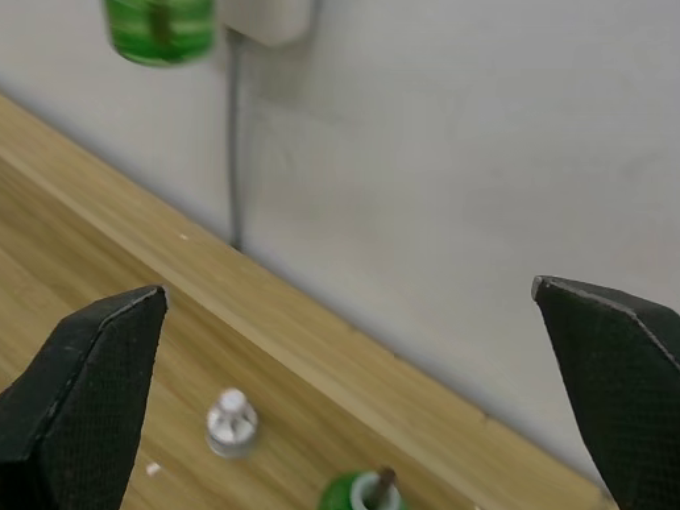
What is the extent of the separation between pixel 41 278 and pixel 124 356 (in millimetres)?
337

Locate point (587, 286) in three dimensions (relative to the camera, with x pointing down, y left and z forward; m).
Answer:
(0.006, -0.045, 0.095)

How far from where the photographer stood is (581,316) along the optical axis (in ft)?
0.29

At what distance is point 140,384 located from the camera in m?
0.09

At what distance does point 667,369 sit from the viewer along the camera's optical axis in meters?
0.07

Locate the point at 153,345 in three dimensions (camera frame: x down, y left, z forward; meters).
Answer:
(0.017, 0.035, 0.094)

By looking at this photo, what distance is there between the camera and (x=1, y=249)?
0.38 meters

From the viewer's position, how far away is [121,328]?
79 millimetres

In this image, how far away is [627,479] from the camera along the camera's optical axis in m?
0.08

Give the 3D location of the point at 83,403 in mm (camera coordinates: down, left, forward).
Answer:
(20, 34, 66)

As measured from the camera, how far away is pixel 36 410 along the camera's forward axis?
0.197 ft

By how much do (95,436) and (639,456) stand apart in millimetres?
75

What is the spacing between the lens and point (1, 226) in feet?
1.28

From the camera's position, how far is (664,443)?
6.9cm
